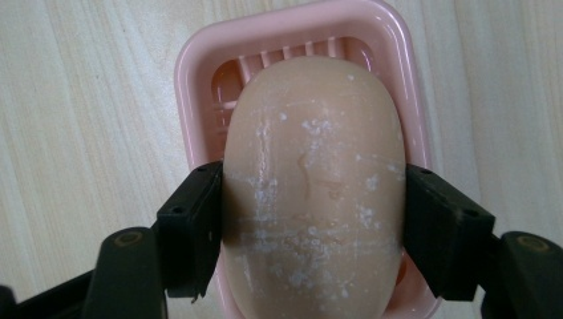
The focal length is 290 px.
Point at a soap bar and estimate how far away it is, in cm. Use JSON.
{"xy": [314, 173], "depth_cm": 7.1}
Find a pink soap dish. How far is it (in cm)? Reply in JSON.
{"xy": [352, 29], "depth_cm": 10.1}
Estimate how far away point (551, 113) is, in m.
0.13
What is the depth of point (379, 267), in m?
0.07
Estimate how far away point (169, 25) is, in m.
0.14
